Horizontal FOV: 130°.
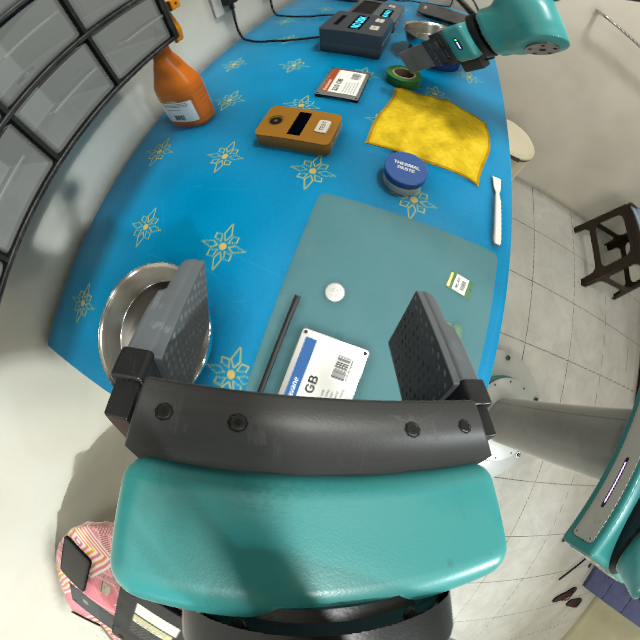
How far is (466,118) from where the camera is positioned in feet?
1.097

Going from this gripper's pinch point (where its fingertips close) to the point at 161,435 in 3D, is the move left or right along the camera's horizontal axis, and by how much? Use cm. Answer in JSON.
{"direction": "left", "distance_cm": 2.9}

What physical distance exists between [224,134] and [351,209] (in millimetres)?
234

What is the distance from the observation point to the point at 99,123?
0.257 m

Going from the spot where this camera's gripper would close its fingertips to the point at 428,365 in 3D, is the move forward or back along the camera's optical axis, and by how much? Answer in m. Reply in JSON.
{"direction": "back", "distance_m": 0.023}

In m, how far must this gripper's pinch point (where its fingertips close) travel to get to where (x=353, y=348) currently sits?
0.150

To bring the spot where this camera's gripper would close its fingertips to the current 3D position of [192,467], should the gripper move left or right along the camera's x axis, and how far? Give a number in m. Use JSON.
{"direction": "left", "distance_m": 0.022}

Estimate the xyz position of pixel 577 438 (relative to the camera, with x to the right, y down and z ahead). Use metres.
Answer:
(0.574, 0.264, 0.403)

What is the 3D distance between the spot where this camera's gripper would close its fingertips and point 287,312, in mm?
159

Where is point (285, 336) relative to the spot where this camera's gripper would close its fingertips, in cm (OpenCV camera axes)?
(-2.9, 2.3, 15.2)

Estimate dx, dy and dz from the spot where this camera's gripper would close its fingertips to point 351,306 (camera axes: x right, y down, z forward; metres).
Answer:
(0.038, -0.007, 0.155)

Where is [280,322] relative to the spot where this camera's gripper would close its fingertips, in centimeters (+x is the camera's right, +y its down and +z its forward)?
(-3.5, 0.9, 15.5)

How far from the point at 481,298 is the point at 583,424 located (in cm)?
49.9

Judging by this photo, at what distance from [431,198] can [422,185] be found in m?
0.024

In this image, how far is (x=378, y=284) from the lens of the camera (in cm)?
28.9

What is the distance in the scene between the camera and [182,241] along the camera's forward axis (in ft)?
1.016

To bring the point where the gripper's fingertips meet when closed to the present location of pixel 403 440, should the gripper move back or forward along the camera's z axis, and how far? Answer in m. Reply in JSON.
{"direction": "back", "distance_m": 0.068}

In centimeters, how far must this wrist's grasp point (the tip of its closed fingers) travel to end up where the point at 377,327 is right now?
16.4

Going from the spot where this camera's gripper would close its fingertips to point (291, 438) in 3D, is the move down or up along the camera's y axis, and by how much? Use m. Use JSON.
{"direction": "down", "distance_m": 0.033}

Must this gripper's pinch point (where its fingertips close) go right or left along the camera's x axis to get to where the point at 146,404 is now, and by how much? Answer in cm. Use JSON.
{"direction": "left", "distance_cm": 3.5}
